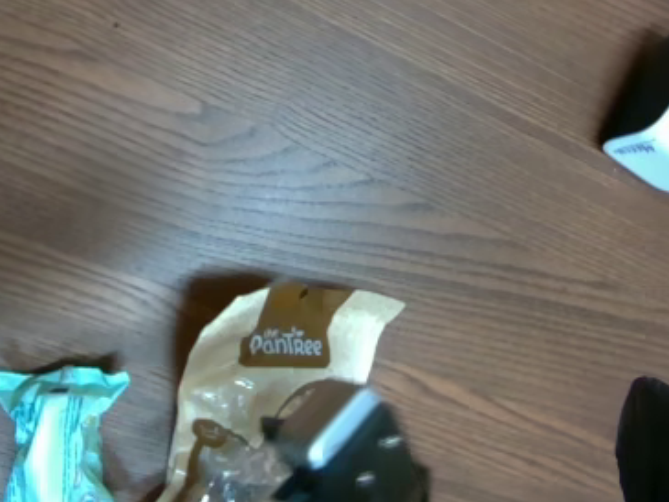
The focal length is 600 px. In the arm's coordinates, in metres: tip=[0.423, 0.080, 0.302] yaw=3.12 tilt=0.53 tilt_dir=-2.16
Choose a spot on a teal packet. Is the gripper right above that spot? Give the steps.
Teal packet: pixel (55, 402)
Going straight down, the gripper lands at: (152, 242)
Offset right in the image ≈ -0.056 m
Offset up in the image ≈ -0.088 m
Image right, in the arm's axes = (cos(yaw), sin(yaw)) = (cos(3.12), sin(3.12)) = (-1.000, 0.022)
Image up, in the arm's axes = (-sin(yaw), cos(yaw)) = (-0.022, -1.000)
Move = offset right × image right + offset up × image up = -0.056 × (-1.000, 0.022) + (-0.088) × (-0.022, -1.000) = (0.058, 0.087) m
Goal = tip + move = (0.423, 0.080) + (0.058, 0.087) = (0.481, 0.167) m
Length of the move = √(0.058² + 0.087²) = 0.105 m
Lined up (within 0.02 m)? 0.105 ≥ 0.02, so no
